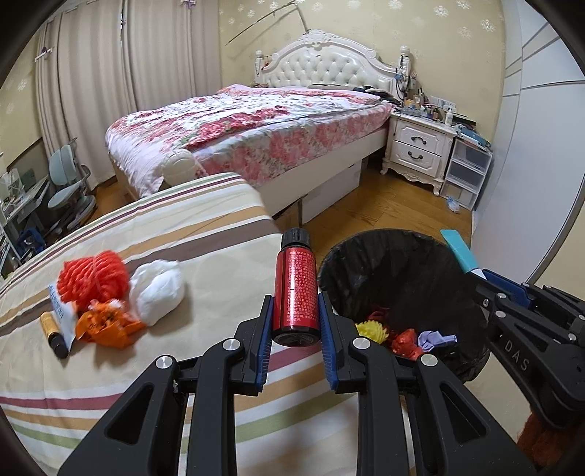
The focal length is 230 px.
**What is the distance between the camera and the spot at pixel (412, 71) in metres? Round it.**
1.3 meters

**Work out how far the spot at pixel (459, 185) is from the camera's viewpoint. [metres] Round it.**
1.4 meters

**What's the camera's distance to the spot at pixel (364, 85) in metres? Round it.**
1.6 meters

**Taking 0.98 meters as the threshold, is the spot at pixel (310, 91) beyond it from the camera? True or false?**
True

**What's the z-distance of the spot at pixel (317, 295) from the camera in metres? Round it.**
0.1 meters

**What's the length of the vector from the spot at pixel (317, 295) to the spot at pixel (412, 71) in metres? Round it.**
2.2 meters

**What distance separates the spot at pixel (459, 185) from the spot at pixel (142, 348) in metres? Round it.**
1.9 meters

